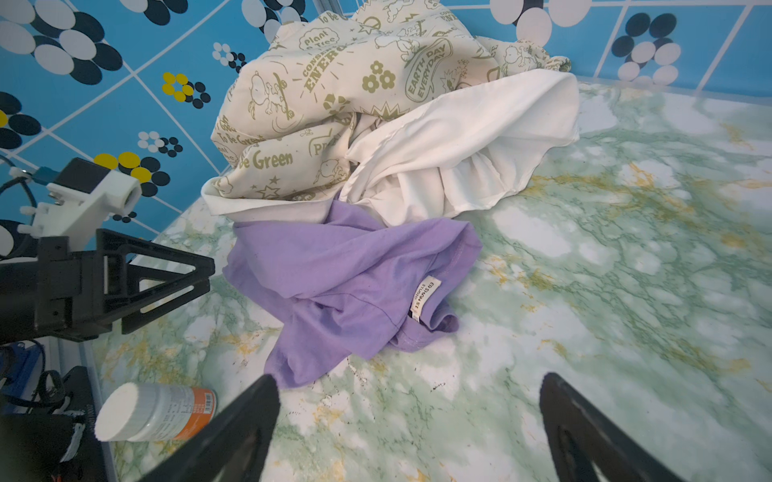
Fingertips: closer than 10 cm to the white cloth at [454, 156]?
no
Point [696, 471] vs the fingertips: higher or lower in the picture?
lower
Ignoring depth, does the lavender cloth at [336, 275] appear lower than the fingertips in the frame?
no
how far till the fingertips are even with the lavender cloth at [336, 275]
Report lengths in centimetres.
16.5 cm
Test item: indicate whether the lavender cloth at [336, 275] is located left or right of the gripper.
left
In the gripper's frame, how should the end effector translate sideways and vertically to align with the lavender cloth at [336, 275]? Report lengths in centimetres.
left 6.7 cm, down 7.1 cm
